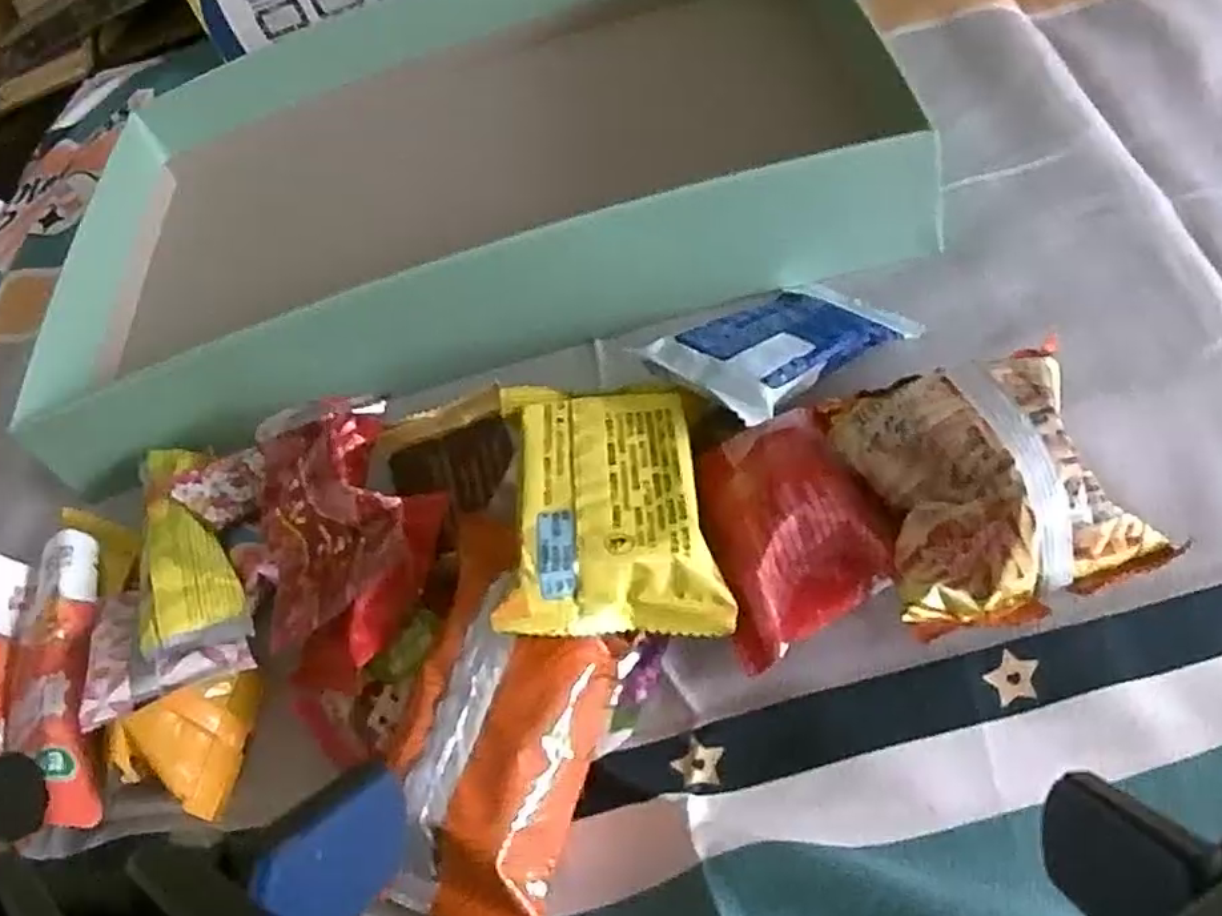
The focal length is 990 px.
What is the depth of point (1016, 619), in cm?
24.6
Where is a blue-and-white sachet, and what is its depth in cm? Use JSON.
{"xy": [778, 341], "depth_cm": 30.8}
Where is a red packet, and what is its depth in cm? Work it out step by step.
Position in the image: (796, 527)
Opposite edges: (717, 445), (837, 619)
Apparent size = sqrt((837 - 717)^2 + (619 - 445)^2) = 211 px
Physical size: about 6.2 cm
Depth = focal length * physical size / apparent size = 990 * 6.2 / 211 = 29.1 cm
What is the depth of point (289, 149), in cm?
47.7
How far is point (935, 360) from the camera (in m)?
0.329
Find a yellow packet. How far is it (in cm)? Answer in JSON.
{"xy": [616, 514], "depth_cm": 26.9}
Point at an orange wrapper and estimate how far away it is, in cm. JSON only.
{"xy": [522, 795], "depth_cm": 25.2}
